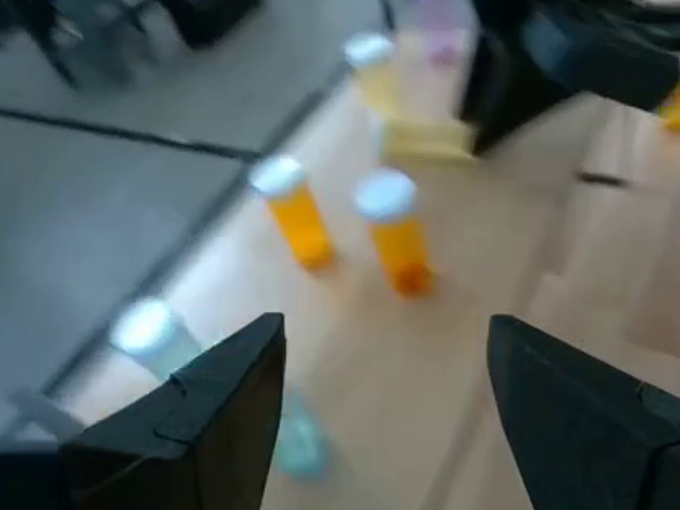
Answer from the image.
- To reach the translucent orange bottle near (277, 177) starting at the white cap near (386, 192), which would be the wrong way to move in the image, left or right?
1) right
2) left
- 1
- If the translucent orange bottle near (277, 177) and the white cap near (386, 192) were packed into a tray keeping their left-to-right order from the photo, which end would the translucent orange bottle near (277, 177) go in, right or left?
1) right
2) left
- 2
